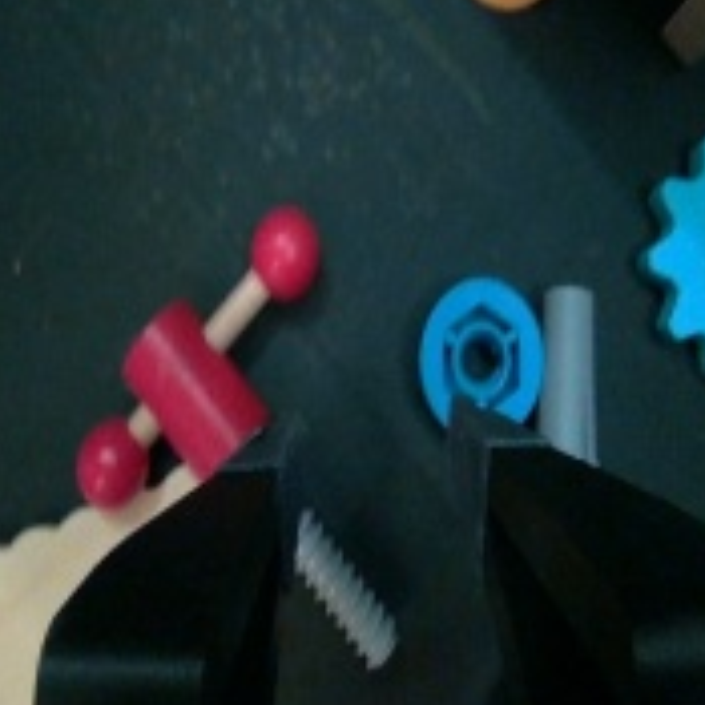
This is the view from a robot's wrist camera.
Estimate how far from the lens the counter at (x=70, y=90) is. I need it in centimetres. about 20.7 cm
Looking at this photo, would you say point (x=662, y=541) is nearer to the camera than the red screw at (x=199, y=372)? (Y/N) Y
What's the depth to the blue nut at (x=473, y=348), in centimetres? about 18.9 cm
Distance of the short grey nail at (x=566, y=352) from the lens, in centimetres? about 17.8 cm
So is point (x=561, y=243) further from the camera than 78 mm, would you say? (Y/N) Y
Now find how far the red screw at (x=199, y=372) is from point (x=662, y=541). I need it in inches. about 5.1 in
